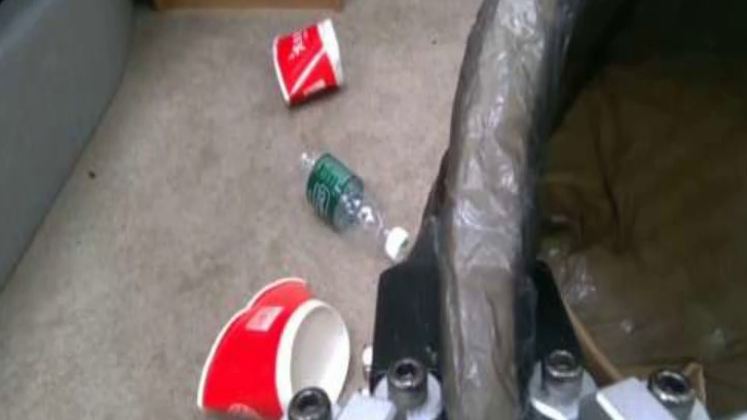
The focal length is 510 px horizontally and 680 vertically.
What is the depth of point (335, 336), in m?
0.530
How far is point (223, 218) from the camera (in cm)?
70.5
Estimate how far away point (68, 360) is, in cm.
53.6
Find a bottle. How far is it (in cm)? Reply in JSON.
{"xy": [339, 198], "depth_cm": 67.2}
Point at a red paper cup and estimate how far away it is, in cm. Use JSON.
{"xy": [281, 347], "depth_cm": 48.1}
